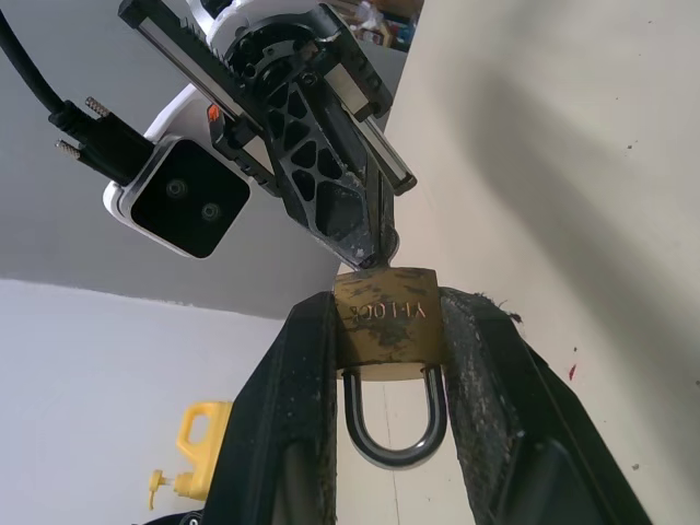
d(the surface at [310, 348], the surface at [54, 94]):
6 inches
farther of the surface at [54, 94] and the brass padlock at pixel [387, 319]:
The surface at [54, 94]
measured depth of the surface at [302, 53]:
5 inches
